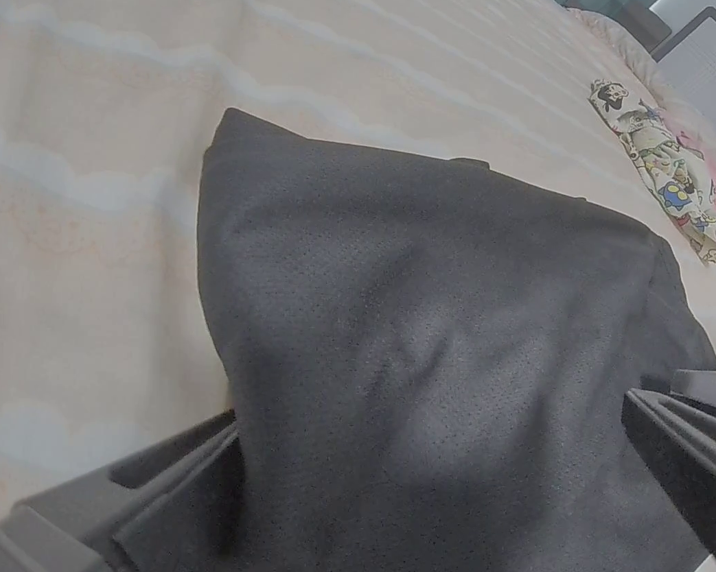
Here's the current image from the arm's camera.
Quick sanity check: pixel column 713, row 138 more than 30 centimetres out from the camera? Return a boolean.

True

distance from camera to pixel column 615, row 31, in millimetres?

~782 millimetres

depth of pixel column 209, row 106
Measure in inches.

~5.4 inches

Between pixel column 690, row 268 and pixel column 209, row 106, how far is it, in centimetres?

~48.6 centimetres

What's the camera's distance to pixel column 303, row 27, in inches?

~7.3 inches

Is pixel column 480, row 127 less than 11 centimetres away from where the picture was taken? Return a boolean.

False

